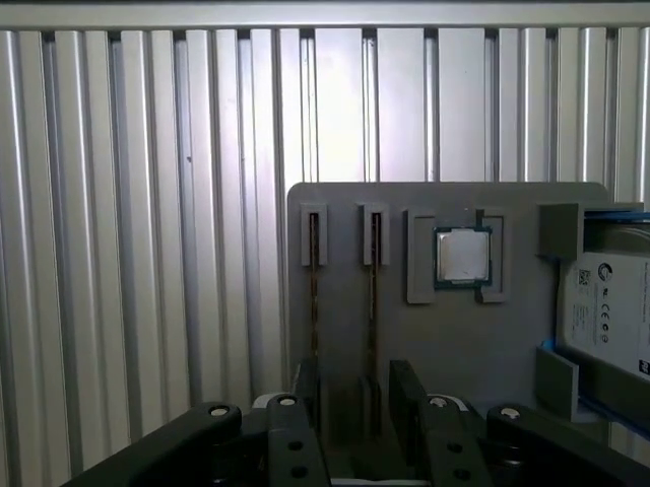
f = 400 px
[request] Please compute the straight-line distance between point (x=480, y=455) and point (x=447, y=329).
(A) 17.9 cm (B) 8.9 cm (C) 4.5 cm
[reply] A
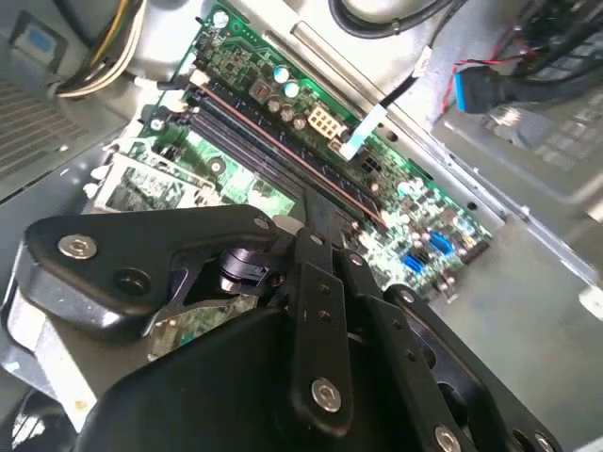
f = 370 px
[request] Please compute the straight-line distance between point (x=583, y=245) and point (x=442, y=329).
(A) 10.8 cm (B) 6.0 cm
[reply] B
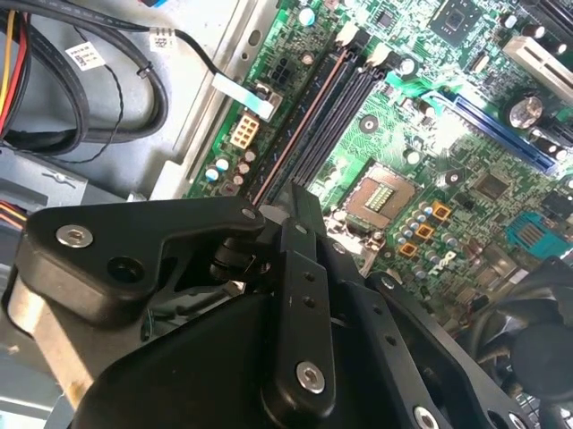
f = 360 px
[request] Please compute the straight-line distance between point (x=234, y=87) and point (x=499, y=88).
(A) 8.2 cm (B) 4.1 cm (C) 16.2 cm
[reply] C
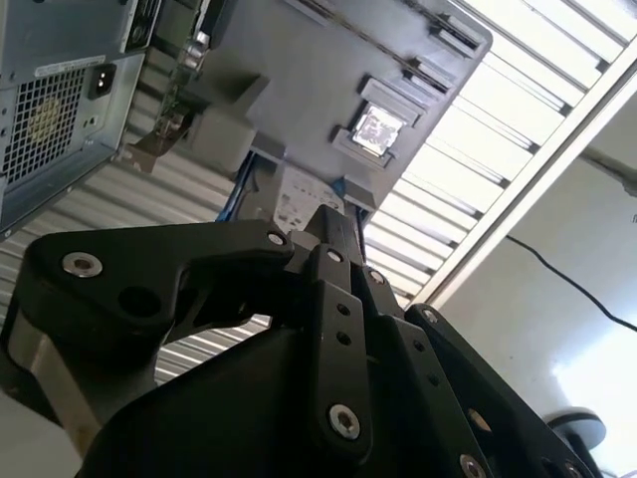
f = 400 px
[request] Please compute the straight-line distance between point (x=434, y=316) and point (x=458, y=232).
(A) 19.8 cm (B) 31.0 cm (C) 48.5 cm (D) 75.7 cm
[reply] B
